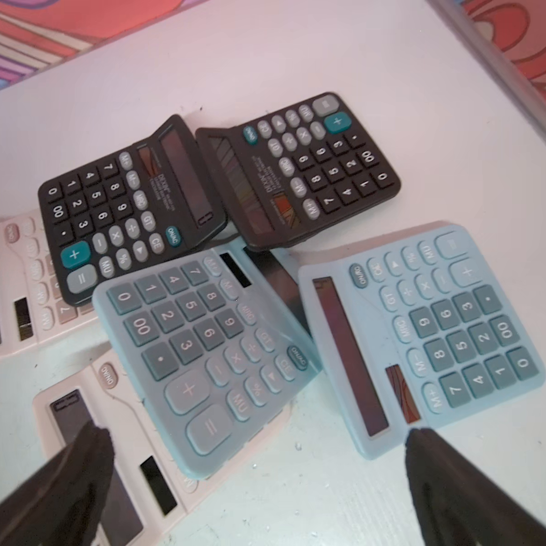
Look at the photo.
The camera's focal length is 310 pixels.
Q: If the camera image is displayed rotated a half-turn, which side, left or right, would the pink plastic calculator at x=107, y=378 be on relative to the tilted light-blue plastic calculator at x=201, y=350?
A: Right.
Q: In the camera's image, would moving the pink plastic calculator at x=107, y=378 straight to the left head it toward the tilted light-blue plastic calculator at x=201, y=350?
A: No.
